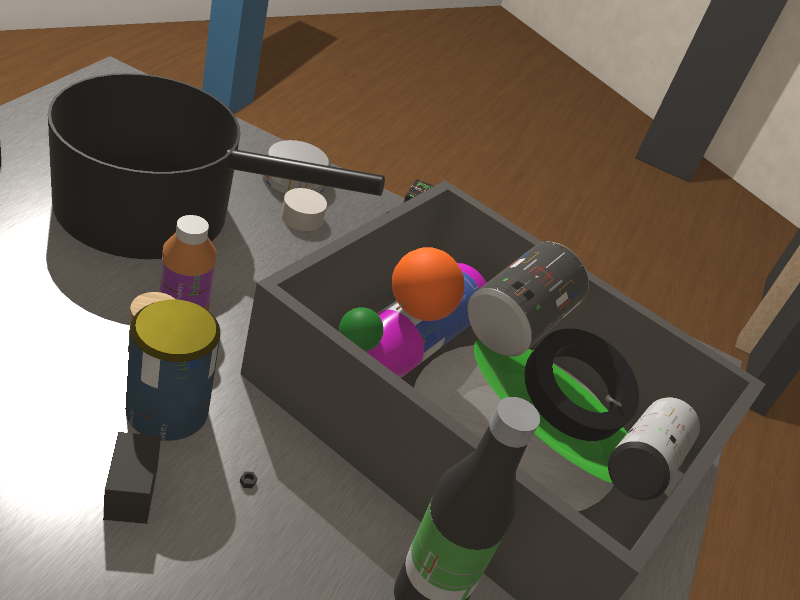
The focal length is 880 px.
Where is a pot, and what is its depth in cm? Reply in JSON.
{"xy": [155, 142], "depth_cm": 107.9}
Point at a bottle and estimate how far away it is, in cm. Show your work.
Location: (189, 262)
Edge pixels: (162, 257), (214, 264)
Apparent span = √((214 - 162)² + (264 - 257)²) = 52 px
Actual span ≈ 4.9 cm
Depth = focal length × actual span / apparent span = 880 × 4.9 / 52 = 82.9 cm
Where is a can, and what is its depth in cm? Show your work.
Location: (171, 368)
Edge pixels: (167, 440), (177, 300)
Apparent span = √((177 - 167)² + (440 - 300)²) = 140 px
Actual span ≈ 12.6 cm
Depth = focal length × actual span / apparent span = 880 × 12.6 / 140 = 79.2 cm
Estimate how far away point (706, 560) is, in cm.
190.9
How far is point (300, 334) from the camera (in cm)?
78.4
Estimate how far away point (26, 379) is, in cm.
80.0
